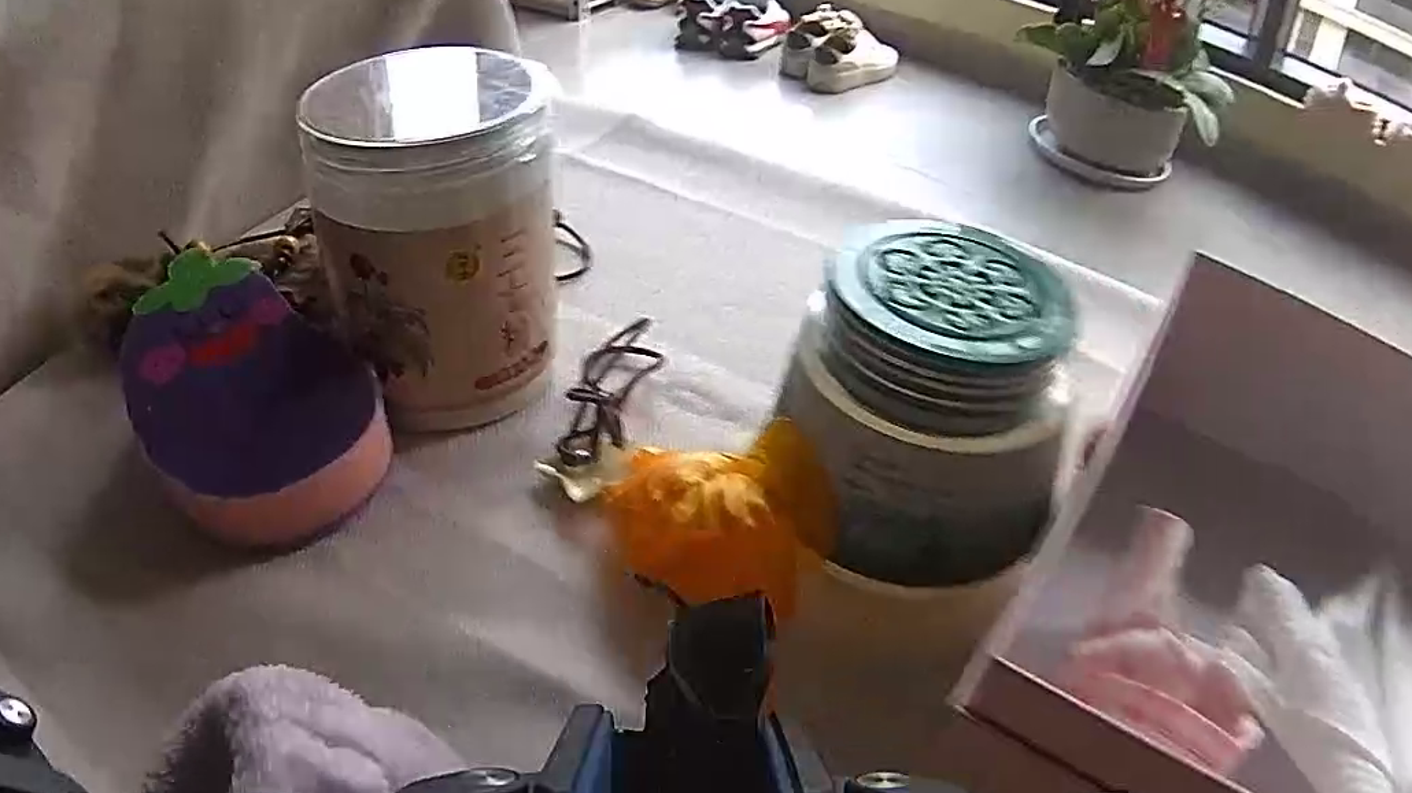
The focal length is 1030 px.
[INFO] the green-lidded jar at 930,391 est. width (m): 0.073
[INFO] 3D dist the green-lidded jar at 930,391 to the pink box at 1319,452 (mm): 183
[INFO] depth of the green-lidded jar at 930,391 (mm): 234
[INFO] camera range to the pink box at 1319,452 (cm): 31.0
